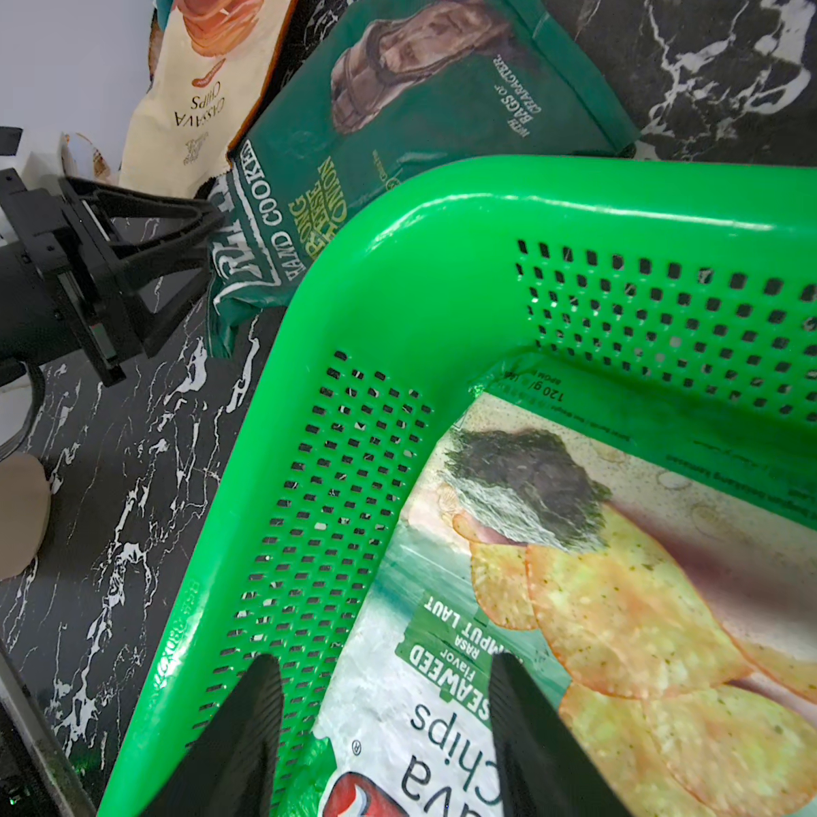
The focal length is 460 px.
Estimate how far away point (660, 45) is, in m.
0.223
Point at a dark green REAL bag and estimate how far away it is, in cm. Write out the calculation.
Location: (434, 83)
Edge pixels: (223, 213), (569, 38)
Size in the image = sqrt((569 - 223)**2 + (213 - 38)**2) = 388 px
Physical size ~ 22.1 cm
Depth = focal length * physical size / size in the image = 460 * 22.1 / 388 = 26.2 cm
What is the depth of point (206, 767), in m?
0.063
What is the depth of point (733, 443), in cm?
15.0
